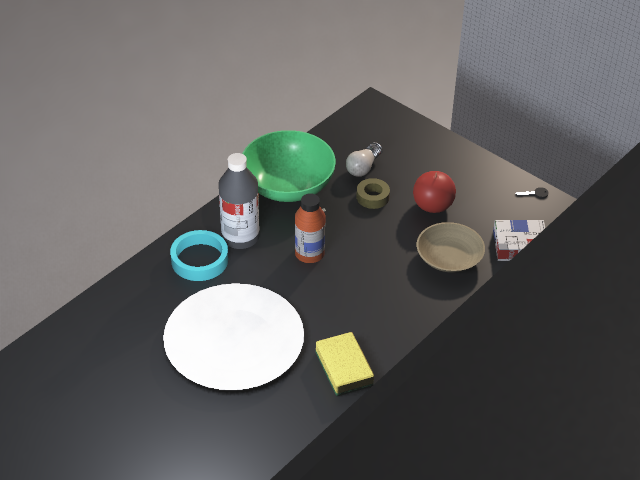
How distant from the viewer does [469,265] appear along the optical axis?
2.071m

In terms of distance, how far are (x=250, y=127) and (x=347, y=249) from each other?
1661 mm

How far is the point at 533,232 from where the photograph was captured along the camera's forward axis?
2.102 m

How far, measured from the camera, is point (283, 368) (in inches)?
75.05

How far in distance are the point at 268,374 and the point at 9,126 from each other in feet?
6.753

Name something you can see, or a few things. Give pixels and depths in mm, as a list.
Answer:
- bulb [363,160]: 2206 mm
- bottle [310,230]: 2031 mm

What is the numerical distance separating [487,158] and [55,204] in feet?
5.176

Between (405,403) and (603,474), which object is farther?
(603,474)

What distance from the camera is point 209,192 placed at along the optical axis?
11.520ft

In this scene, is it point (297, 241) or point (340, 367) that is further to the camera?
point (297, 241)

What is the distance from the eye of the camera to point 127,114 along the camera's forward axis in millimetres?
3749

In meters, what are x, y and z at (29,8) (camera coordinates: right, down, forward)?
(-0.952, -0.759, 4.129)

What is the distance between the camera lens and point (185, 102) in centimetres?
379.2

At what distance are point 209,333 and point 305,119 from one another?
1.849 m

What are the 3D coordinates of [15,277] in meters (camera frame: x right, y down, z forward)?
(-0.791, 0.097, 3.272)

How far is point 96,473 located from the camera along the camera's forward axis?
1786 mm

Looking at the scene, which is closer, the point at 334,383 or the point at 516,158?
the point at 334,383

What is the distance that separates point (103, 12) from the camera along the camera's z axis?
411.8 cm
